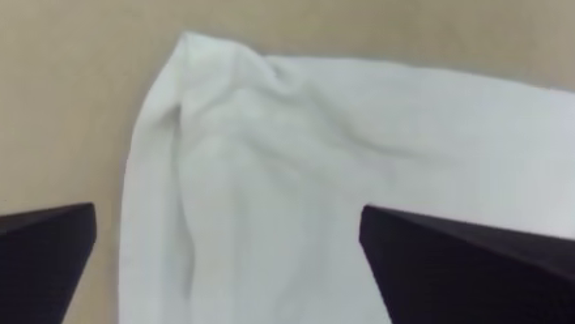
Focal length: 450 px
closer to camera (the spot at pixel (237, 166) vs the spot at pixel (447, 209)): The spot at pixel (237, 166)
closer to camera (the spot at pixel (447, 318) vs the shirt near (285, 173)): The spot at pixel (447, 318)
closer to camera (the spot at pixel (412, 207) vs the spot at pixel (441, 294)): The spot at pixel (441, 294)
